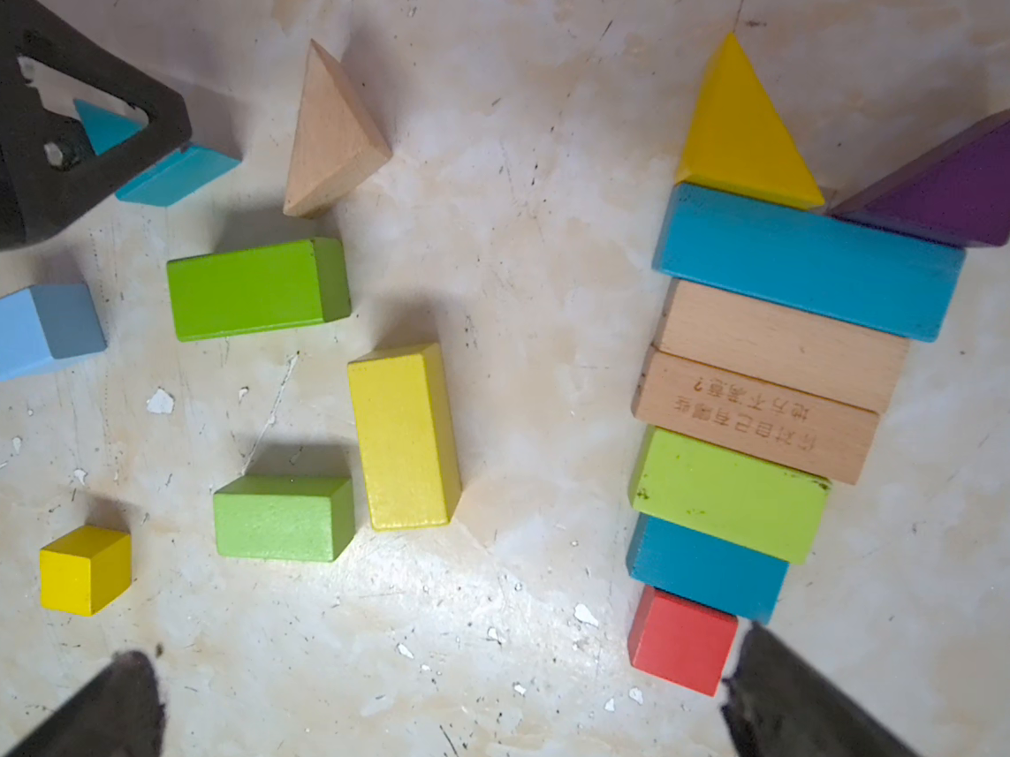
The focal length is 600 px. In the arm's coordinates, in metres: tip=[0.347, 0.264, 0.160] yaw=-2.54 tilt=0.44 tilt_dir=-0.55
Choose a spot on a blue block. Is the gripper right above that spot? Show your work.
Blue block: at (812, 262)
Going straight down, the gripper lands at: (521, 457)
Error right in the image ≈ 0.096 m
Error up in the image ≈ 0.070 m
Image right, in the arm's axes = (cos(yaw), sin(yaw)) = (cos(-2.54), sin(-2.54)) = (-0.824, -0.566)
Image up, in the arm's axes = (-sin(yaw), cos(yaw)) = (0.566, -0.824)
Move = error right × image right + error up × image up = 0.096 × (-0.824, -0.566) + 0.070 × (0.566, -0.824) = (-0.039, -0.112) m
Target = tip + move = (0.347, 0.264) + (-0.039, -0.112) = (0.308, 0.152) m
Length of the move = √((-0.039)² + (-0.112)²) = 0.119 m
Lined up (within 0.02 m)? 0.119 ≥ 0.02, so no
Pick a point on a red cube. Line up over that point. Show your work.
Red cube: at (682, 634)
Going straight down, the gripper lands at: (521, 457)
Error right in the image ≈ 0.061 m
Error up in the image ≈ -0.055 m
Image right, in the arm's axes = (cos(yaw), sin(yaw)) = (cos(-2.54), sin(-2.54)) = (-0.824, -0.566)
Image up, in the arm's axes = (-sin(yaw), cos(yaw)) = (0.566, -0.824)
Move = error right × image right + error up × image up = 0.061 × (-0.824, -0.566) + (-0.055) × (0.566, -0.824) = (-0.081, 0.011) m
Target = tip + move = (0.347, 0.264) + (-0.081, 0.011) = (0.266, 0.275) m
Length of the move = √((-0.081)² + 0.011²) = 0.082 m
Already lined up (within 0.02 m)? 0.082 ≥ 0.02, so no
